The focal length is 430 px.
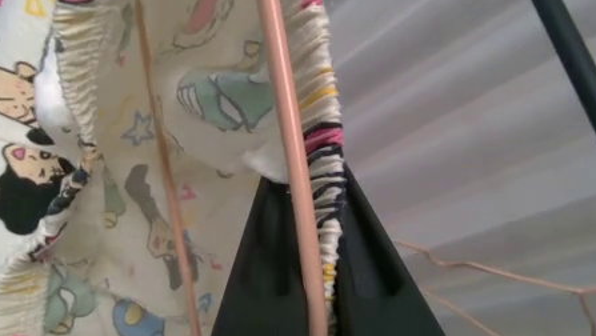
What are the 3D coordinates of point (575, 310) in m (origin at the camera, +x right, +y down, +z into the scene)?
(0.518, 0.267, 0.832)

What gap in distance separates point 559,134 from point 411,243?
16.24 inches

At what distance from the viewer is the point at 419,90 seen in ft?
3.76

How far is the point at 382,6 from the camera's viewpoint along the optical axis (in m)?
1.25

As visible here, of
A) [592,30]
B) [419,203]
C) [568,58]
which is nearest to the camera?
[568,58]

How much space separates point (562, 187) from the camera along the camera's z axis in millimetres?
875

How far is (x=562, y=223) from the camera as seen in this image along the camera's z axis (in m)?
0.87

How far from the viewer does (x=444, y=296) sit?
40.59 inches

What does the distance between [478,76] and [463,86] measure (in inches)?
1.53

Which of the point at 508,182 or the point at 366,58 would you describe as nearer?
the point at 508,182

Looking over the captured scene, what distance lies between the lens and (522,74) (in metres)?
0.95

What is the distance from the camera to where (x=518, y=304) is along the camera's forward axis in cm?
90.8

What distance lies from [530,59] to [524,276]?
45.7cm

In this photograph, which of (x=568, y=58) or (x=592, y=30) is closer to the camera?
(x=568, y=58)

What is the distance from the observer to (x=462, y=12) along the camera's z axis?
1.08 m

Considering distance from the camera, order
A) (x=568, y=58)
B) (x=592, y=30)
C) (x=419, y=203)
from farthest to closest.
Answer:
(x=419, y=203) > (x=592, y=30) > (x=568, y=58)

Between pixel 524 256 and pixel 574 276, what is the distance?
9.2 centimetres

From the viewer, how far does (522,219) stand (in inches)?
36.34

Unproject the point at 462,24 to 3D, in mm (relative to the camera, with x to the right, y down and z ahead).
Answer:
(398, -352, 1079)

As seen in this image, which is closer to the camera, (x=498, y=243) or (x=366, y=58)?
(x=498, y=243)

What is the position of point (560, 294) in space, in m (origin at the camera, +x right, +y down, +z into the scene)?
(0.506, 0.244, 0.857)

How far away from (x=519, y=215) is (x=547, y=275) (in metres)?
0.13

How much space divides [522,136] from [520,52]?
184 millimetres
